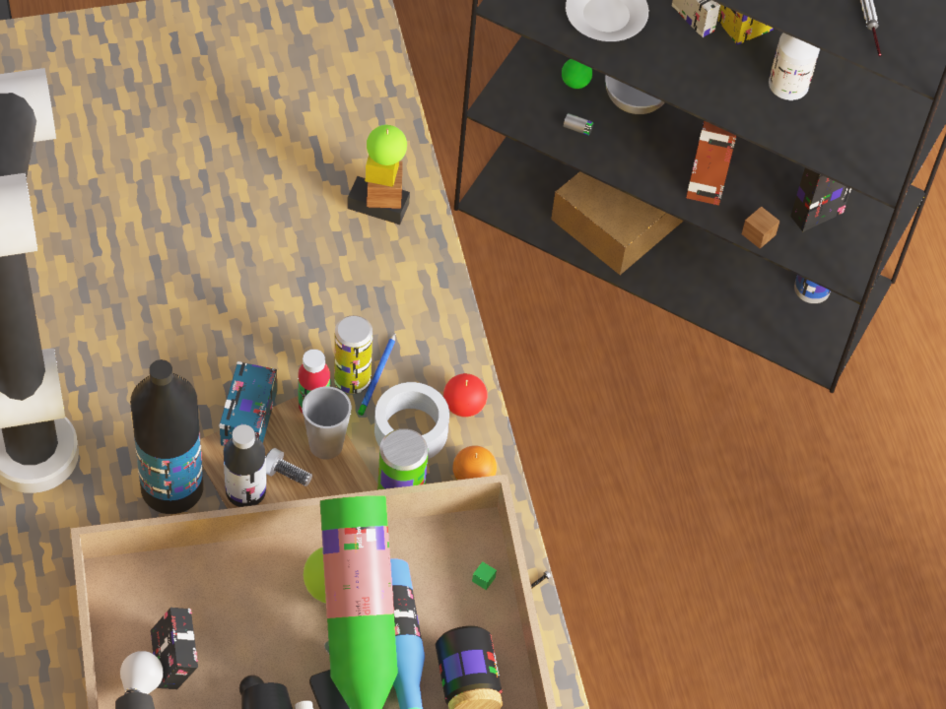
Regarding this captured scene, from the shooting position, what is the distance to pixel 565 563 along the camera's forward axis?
4182mm

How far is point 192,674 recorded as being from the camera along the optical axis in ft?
10.404

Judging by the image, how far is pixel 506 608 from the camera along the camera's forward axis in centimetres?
325.2

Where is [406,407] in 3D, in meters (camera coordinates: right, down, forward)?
(-0.096, 0.076, 3.412)

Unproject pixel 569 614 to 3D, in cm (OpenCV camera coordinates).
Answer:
(16.7, 45.4, 412.9)

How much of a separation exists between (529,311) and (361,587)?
1456mm

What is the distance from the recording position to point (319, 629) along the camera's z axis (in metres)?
3.217

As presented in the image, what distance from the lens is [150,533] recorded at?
322.4 cm

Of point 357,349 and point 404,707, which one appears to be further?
point 357,349

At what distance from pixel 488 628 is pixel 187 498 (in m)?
0.453

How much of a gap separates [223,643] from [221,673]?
1.71 inches

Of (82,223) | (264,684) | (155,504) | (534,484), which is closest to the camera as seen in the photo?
(264,684)

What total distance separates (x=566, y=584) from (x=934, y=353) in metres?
0.872

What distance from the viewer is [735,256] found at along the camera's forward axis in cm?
455.4

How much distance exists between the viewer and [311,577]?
3187 millimetres

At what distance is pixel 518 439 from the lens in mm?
4313
